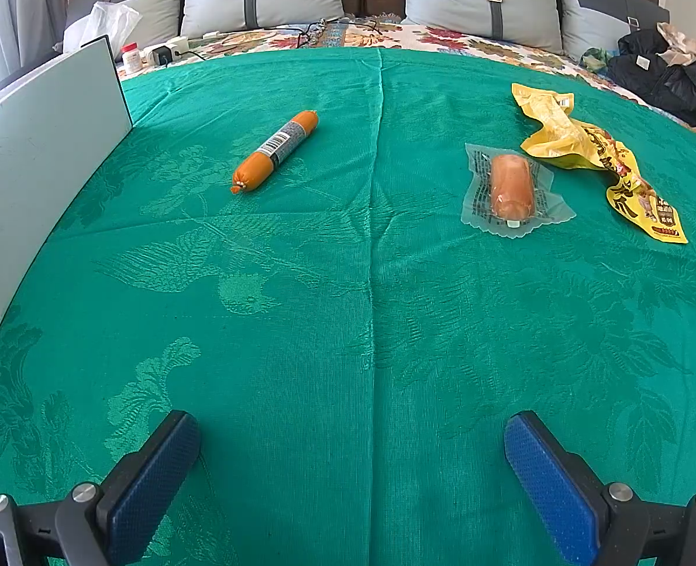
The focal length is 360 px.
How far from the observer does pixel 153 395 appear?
11.6cm

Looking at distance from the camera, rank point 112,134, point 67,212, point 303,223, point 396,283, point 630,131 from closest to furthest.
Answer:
point 396,283 < point 303,223 < point 67,212 < point 112,134 < point 630,131

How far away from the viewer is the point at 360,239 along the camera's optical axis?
0.541ft

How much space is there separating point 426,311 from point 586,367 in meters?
0.07

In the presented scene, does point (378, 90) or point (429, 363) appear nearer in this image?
point (429, 363)

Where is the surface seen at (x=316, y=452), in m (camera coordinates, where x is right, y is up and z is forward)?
(-0.010, -0.053, 0.104)

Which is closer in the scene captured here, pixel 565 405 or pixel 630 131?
pixel 565 405

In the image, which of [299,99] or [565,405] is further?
[299,99]

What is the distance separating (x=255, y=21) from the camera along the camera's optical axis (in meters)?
0.91

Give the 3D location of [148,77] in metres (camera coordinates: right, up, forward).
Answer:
(-0.287, 0.304, 0.400)

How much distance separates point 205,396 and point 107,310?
0.07 meters

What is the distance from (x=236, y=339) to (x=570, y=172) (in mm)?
240

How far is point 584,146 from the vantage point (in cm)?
20.3

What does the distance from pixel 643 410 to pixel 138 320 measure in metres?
0.22

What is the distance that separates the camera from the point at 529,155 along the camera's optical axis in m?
0.22

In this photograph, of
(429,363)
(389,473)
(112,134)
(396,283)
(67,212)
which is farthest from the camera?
(112,134)

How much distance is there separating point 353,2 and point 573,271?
1300 mm

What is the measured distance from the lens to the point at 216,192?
19.4 cm

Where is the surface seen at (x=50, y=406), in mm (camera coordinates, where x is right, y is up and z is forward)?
(-129, -50, 109)

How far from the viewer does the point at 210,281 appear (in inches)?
5.92

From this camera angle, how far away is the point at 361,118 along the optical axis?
9.87 inches

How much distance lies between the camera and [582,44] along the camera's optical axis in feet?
2.85

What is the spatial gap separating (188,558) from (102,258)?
0.16 meters
